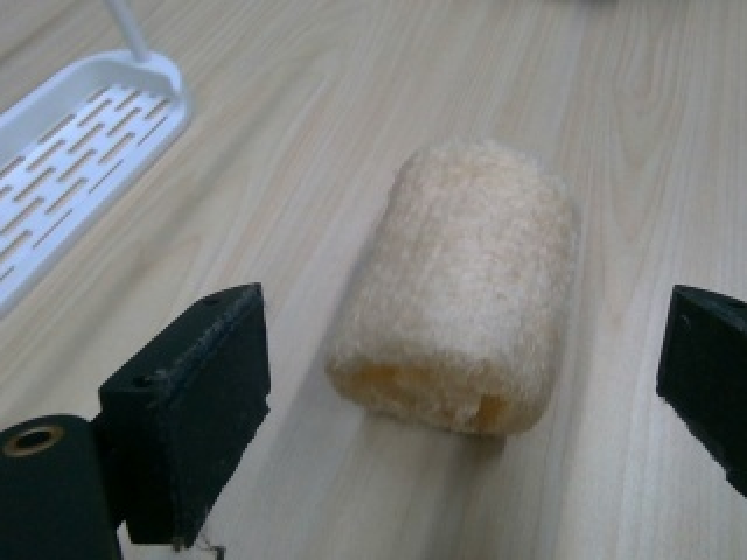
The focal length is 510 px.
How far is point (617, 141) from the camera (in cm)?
23.8
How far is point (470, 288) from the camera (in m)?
0.124
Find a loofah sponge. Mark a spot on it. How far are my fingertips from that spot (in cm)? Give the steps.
Where the fingertips would meet: at (463, 313), depth: about 11.4 cm
Loofah sponge: at (449, 323), depth: about 11.6 cm
Ahead = object depth - fingertip depth = 11.6 - 11.4 = 0.2 cm
Right of the fingertips: about -0.3 cm
Down from the fingertips: about 0.2 cm
Distance = sqrt(ahead^2 + right^2 + down^2) = sqrt(0.2^2 + (-0.3)^2 + 0.2^2) = 0.4 cm
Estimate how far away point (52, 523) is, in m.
0.048
